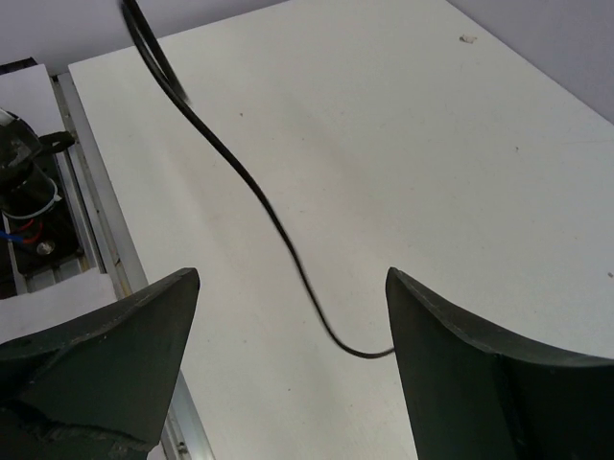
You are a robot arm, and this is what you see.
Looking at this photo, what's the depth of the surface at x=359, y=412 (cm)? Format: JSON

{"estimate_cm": 36.4}

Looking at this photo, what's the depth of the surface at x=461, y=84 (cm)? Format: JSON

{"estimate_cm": 61.1}

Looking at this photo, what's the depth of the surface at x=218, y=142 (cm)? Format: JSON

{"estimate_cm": 54.2}

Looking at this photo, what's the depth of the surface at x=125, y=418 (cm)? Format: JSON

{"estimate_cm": 9.1}

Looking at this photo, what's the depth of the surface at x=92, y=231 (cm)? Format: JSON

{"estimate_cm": 47.6}

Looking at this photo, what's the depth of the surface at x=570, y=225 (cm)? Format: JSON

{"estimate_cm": 47.6}

